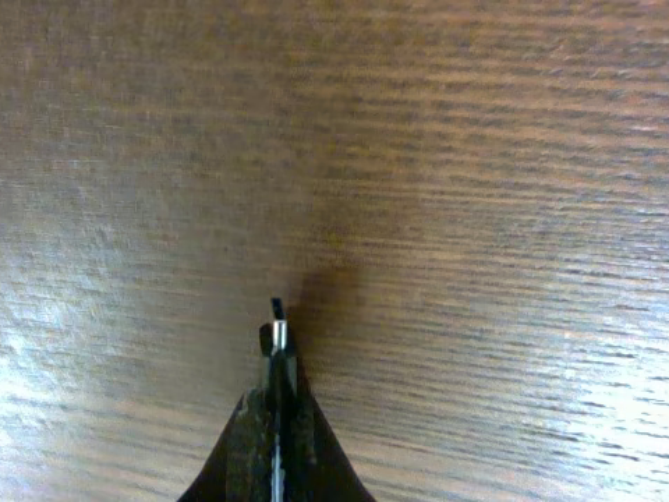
Depth to the surface at (244, 345), please. approximately 9.4 cm
Not the pixel distance, the real one: how far is the surface at (225, 62) from the surface at (551, 191)? approximately 5.9 cm
How far into the scene is the surface at (213, 102), counting from the camera? approximately 7.9 cm
Say whether the surface at (225, 62) is located less than 20 cm from the camera that shot this. True or false? true
Compute the depth of the surface at (555, 241) in camera coordinates. approximately 8.0 cm
